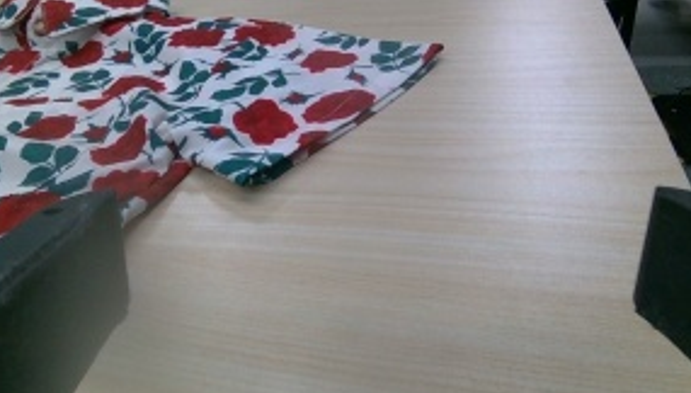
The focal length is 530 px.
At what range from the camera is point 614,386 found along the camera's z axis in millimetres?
140

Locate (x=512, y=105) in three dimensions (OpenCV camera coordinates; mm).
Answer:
(82, -45, 259)

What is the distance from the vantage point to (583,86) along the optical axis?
0.267 meters

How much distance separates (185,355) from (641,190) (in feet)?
0.562

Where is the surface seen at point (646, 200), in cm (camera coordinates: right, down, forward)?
(10.9, 0.1, 19.5)

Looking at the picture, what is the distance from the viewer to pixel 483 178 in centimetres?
21.4

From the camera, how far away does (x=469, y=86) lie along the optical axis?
27.8cm

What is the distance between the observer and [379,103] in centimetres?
26.9

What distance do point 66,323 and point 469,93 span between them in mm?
235

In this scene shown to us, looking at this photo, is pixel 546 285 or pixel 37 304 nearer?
pixel 37 304

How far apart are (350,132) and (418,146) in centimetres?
3.5

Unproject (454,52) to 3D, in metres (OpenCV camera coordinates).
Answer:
(0.066, -0.087, 0.316)

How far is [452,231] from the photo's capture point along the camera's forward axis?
0.192 m

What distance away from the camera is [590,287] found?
0.166 m

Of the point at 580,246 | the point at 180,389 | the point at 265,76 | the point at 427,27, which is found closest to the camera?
the point at 180,389

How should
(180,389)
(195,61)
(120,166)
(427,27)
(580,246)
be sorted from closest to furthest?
(180,389)
(580,246)
(120,166)
(195,61)
(427,27)

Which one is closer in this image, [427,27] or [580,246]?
[580,246]

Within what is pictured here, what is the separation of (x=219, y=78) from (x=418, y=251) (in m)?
0.174

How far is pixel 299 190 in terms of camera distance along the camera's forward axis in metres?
0.219

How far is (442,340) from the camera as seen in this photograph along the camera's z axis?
0.155 metres

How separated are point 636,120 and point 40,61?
0.370 metres

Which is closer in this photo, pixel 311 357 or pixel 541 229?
pixel 311 357

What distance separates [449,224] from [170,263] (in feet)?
0.335
